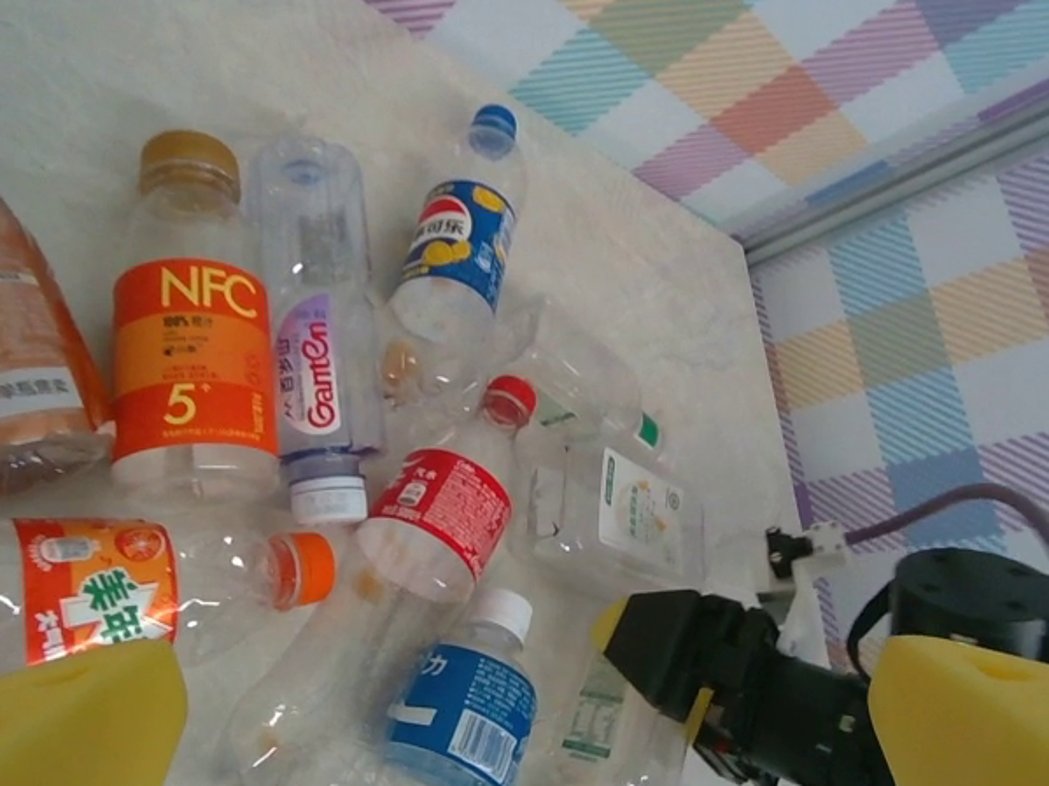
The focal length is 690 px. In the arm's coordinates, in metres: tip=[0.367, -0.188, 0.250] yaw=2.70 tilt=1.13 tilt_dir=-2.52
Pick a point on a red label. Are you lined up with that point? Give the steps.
Red label: pixel (443, 492)
Going straight down, the gripper lands at: (49, 722)
Gap right in the picture ≈ 0.118 m
Gap up in the picture ≈ 0.098 m
Picture right, in the arm's axes = (cos(yaw), sin(yaw)) = (cos(2.70), sin(2.70)) = (-0.904, 0.427)
Picture up, in the arm's axes = (-sin(yaw), cos(yaw)) = (-0.427, -0.904)
Move = gap right · picture right + gap up · picture up = 0.118 · (-0.904, 0.427) + 0.098 · (-0.427, -0.904) = (-0.149, -0.038) m
Target = tip + move = (0.367, -0.188) + (-0.149, -0.038) = (0.218, -0.226) m
Distance to move = √((-0.149)² + (-0.038)²) = 0.154 m
Lined up (within 0.02 m)? 0.154 ≥ 0.02, so no
